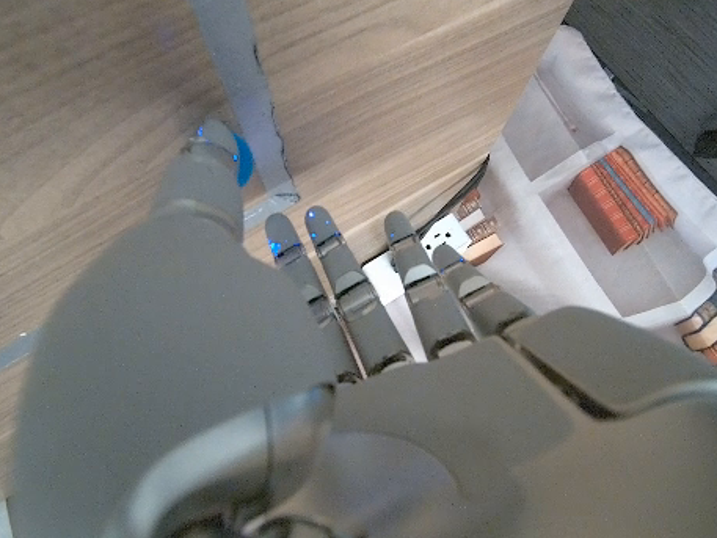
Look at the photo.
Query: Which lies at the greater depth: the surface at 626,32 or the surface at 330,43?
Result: The surface at 626,32
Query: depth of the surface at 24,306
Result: 7.0 in
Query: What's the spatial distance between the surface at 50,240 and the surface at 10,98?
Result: 2.7 in
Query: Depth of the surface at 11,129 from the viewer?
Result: 4.5 in
